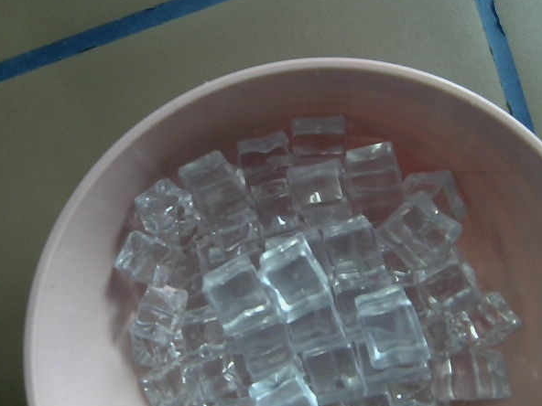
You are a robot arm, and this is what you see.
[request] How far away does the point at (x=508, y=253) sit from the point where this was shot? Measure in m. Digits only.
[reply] 0.183
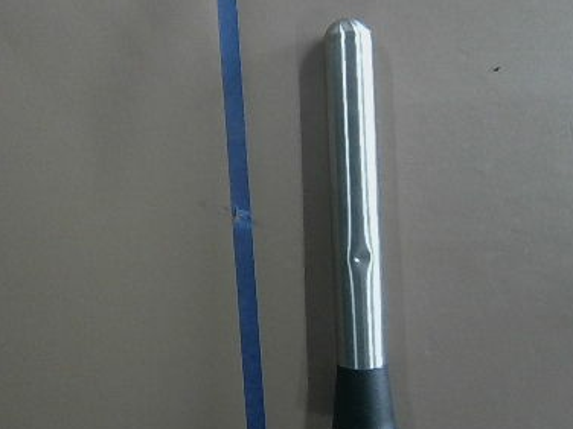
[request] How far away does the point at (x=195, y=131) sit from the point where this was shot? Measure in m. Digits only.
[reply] 0.360
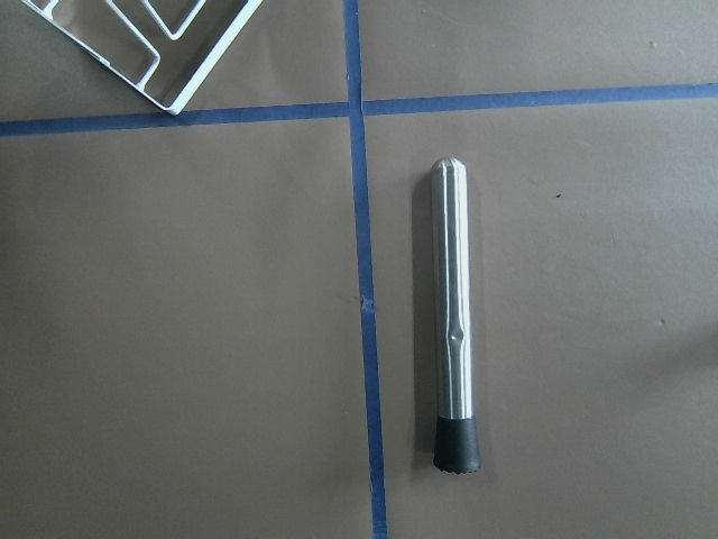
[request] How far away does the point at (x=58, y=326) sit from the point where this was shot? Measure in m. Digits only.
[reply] 0.357
